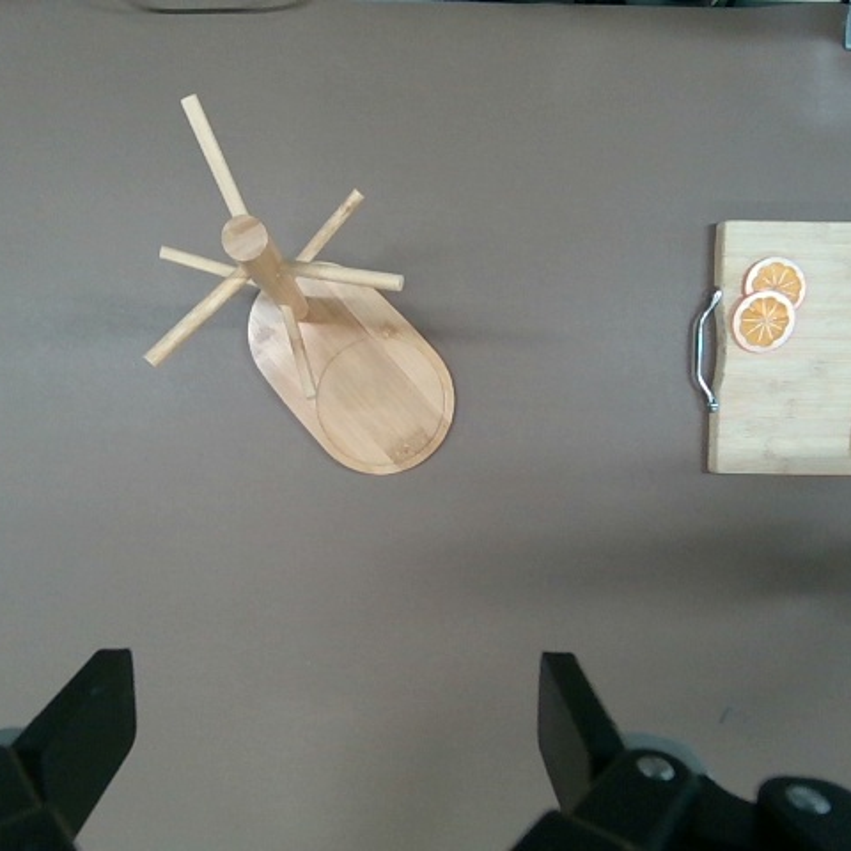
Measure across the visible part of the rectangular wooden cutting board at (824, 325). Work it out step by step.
True span ≈ 23.8 cm
Endpoints: (824, 222), (824, 474)
Span in pixels = 474 − 222 = 252 px
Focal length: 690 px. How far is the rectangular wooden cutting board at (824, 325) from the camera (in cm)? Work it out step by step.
Depth = focal length × true span / span in pixels = 690 × 23.8 / 252 = 65.2 cm
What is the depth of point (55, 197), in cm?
63.5
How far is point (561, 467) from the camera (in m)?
0.66
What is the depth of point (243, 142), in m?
0.64
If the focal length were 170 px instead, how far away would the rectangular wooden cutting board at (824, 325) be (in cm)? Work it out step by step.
Depth = focal length × true span / span in pixels = 170 × 23.8 / 252 = 16.1 cm
